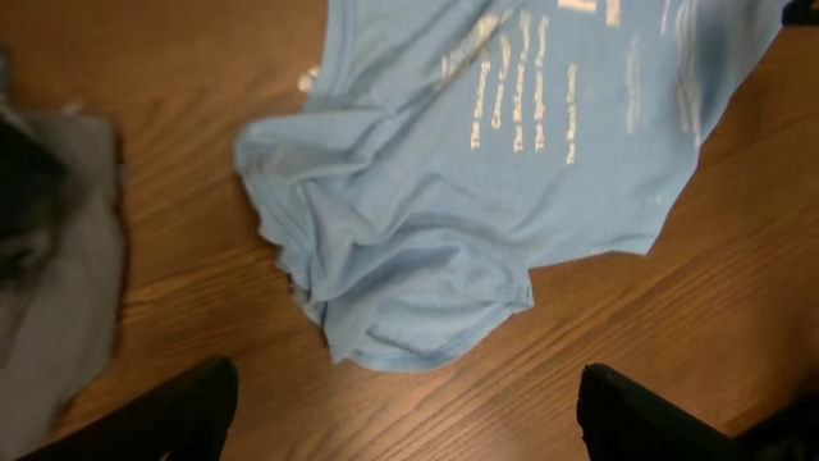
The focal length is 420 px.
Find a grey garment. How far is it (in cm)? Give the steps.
Pixel: (64, 339)
Edges: (51, 424), (82, 117)
Size in pixels = sqrt((82 - 51)**2 + (424 - 117)**2) = 309 px
Actual size ~ 19.0 cm
Distance from the camera = focal length * actual size / size in pixels = 420 * 19.0 / 309 = 25.8 cm
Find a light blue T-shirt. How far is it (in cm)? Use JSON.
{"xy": [481, 158], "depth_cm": 35.5}
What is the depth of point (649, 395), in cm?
7.5
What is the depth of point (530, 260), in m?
0.37
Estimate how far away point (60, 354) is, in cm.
24.8
